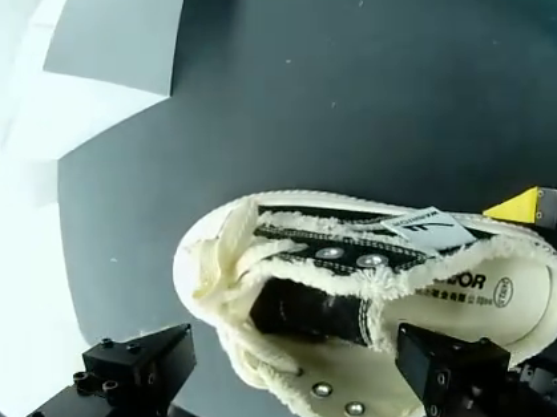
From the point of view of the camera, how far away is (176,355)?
8.6 centimetres

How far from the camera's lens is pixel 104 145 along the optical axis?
1.058ft

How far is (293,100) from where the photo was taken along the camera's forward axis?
197 mm

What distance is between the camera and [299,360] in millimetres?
130

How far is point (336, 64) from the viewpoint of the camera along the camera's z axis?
0.180m

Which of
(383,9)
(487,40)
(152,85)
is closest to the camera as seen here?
(487,40)

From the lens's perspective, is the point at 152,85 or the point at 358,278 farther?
the point at 152,85

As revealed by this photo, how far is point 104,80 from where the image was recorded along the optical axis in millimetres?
186

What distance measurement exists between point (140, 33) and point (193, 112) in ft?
0.342

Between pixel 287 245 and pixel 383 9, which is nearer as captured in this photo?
pixel 287 245

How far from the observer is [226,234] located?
13.0 centimetres

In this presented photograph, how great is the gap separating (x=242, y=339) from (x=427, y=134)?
6.28 inches

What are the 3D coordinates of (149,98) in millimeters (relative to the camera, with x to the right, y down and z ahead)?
(-131, -113, 248)

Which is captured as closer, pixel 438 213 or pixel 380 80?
pixel 438 213

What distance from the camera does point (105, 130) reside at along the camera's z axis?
0.321 m

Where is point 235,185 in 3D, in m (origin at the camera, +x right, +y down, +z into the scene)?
(-0.034, -0.019, 0.223)

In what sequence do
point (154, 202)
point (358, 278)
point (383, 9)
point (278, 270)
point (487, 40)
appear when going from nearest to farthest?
point (358, 278), point (278, 270), point (487, 40), point (383, 9), point (154, 202)

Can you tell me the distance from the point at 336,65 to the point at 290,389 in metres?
0.200

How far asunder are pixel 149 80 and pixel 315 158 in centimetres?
17.9

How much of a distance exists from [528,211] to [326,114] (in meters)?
0.142

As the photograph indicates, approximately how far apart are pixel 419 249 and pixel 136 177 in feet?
0.955

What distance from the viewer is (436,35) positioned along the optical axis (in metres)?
0.144

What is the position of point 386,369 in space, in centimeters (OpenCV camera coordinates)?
(5.5, 8.3, 12.0)
